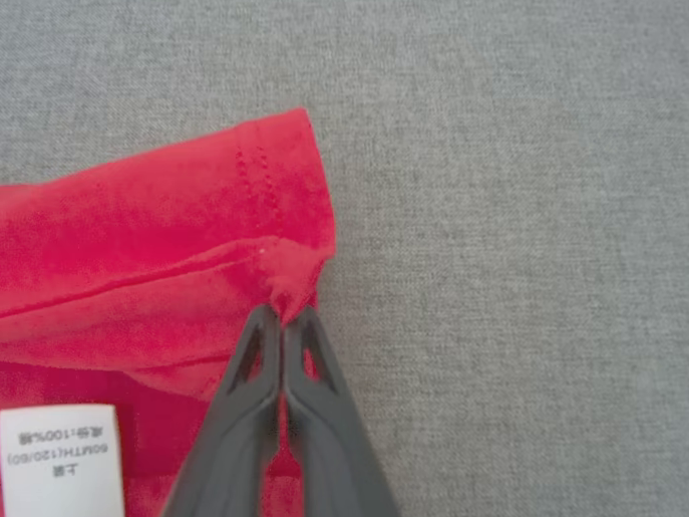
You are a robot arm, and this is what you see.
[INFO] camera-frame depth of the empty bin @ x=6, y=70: not in this picture
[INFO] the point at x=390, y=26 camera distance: 16.9 cm
